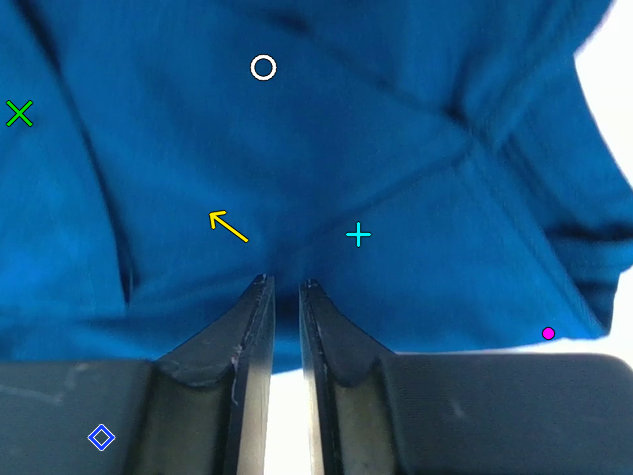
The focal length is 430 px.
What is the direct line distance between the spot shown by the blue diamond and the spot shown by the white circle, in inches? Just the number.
5

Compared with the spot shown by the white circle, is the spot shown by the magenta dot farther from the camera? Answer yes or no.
yes

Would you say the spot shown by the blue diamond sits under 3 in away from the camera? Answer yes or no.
yes

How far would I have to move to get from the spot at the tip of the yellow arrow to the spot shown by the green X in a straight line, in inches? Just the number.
3

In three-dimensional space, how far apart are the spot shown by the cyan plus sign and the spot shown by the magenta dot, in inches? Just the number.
3

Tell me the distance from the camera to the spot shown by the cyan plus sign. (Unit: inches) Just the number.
6

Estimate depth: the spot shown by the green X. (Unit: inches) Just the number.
5

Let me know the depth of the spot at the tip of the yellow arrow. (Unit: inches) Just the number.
6

